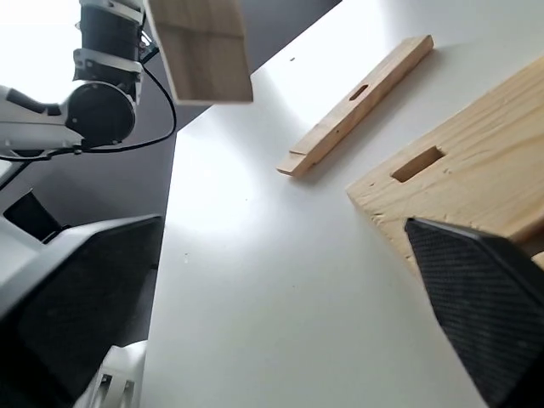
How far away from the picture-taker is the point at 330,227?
8.75 inches

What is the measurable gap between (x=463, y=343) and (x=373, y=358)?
3.52 inches

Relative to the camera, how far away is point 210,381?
0.19 meters

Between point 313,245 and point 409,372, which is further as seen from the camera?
point 313,245

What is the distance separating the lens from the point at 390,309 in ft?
0.51

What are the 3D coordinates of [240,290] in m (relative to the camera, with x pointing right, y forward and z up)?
(-0.033, 0.233, -0.068)

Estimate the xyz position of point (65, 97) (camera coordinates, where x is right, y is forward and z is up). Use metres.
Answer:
(-0.240, 0.290, 0.133)

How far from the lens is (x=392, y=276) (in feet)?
0.55

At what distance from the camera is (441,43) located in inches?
12.07

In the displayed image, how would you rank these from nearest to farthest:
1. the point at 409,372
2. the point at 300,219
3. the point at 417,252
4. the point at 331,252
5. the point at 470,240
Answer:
1. the point at 470,240
2. the point at 417,252
3. the point at 409,372
4. the point at 331,252
5. the point at 300,219

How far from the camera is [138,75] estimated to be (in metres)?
0.32

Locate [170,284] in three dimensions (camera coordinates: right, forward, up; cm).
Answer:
(-12.5, 30.2, -8.1)

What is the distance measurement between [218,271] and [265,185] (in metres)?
0.12

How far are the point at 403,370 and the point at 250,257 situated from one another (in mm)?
157

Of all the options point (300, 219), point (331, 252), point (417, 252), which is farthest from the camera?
point (300, 219)

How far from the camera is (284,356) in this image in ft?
0.57

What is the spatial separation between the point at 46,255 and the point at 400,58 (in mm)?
368

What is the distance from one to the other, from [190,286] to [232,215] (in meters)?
0.10

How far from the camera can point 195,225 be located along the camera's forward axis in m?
0.36

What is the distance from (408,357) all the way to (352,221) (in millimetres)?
104

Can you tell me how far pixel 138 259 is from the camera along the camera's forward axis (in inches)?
3.06

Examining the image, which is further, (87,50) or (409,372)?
(87,50)

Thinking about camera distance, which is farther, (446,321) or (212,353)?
(212,353)
